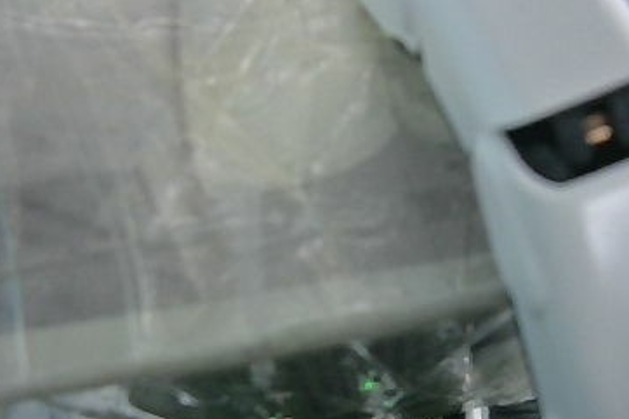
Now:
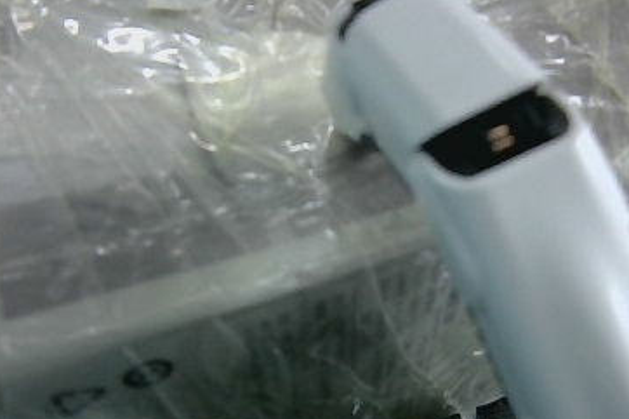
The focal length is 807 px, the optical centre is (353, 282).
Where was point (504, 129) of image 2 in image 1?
moved
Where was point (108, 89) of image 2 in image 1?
moved
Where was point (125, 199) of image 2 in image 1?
moved
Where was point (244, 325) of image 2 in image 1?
moved
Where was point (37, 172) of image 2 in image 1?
moved
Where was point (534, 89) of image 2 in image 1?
moved
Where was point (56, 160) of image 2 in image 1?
moved
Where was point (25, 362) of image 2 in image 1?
moved
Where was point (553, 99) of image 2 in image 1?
moved
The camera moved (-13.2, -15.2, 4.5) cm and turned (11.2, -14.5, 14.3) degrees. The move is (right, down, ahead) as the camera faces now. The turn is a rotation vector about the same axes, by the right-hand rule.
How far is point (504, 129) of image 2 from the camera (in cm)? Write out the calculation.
Same point in image 1: it moved, so can't triangulate
Estimated depth ≈ 8.4 cm
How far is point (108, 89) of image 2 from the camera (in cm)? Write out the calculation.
Same point in image 1: it moved, so can't triangulate
Estimated depth ≈ 10.9 cm
